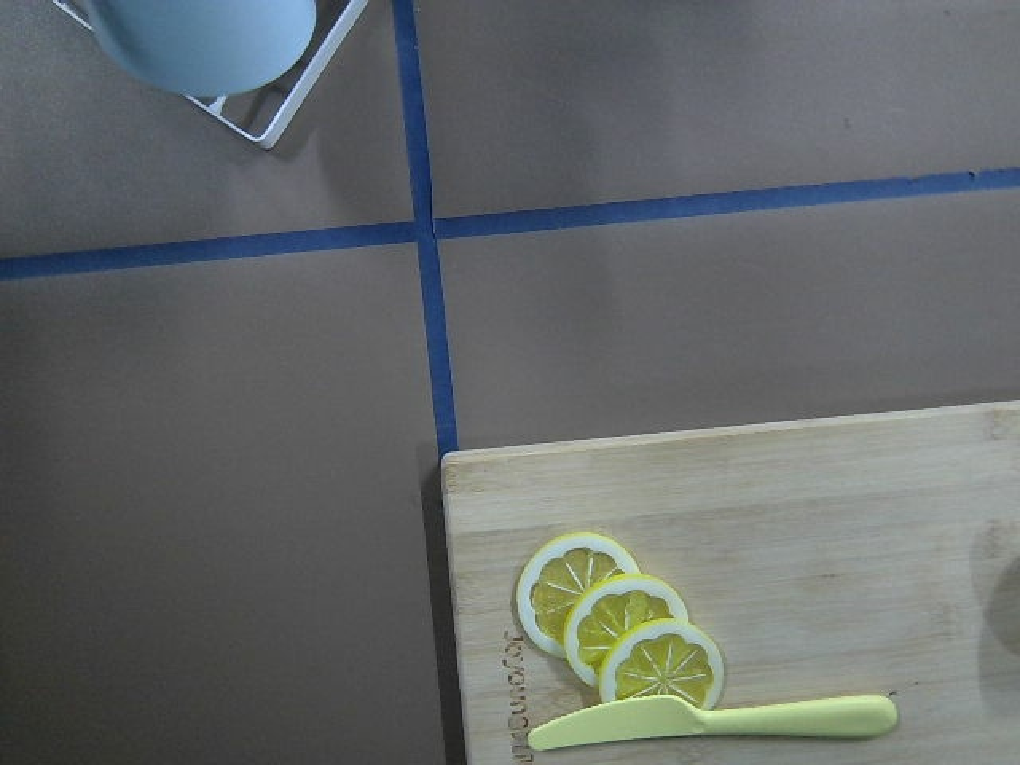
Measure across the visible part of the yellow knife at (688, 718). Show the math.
Physical size: about 16.8 cm
Endpoints: (543, 724), (897, 711)
Size in pixels = sqrt((897 - 543)^2 + (724 - 711)^2) = 354 px
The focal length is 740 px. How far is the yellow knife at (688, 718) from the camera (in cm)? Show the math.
Distance from the camera = focal length * physical size / size in pixels = 740 * 16.8 / 354 = 35.1 cm
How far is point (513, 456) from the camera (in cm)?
34.1
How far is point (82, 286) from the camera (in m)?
0.34
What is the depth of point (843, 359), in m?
0.36
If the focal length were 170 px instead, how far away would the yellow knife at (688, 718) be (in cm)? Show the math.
Distance from the camera = focal length * physical size / size in pixels = 170 * 16.8 / 354 = 8.1 cm
